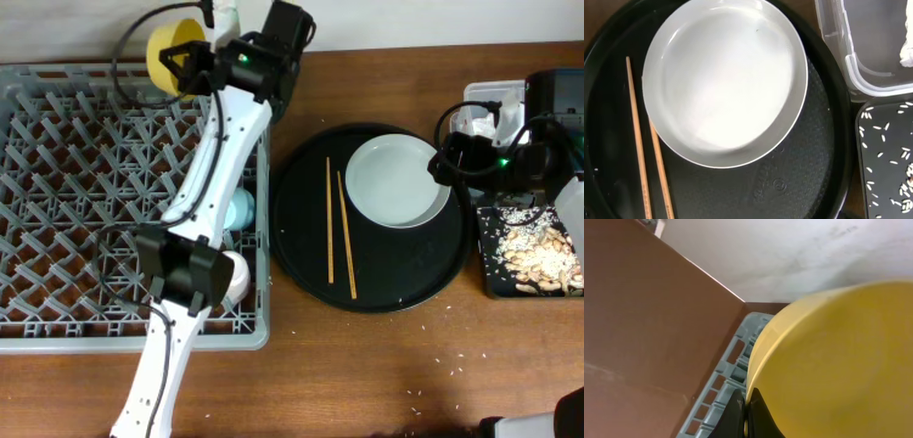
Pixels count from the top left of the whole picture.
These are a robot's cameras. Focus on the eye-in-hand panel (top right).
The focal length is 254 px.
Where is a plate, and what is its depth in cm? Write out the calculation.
Location: (727, 76)
Endpoints: (641, 79), (807, 79)
Size in pixels = 807 - 641 = 166 px
Actual size: about 18.7 cm
Distance = focal length * actual size / size in pixels = 254 * 18.7 / 166 = 28.6 cm
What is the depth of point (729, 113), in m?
0.29
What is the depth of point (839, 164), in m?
0.25
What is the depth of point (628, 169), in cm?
34.9
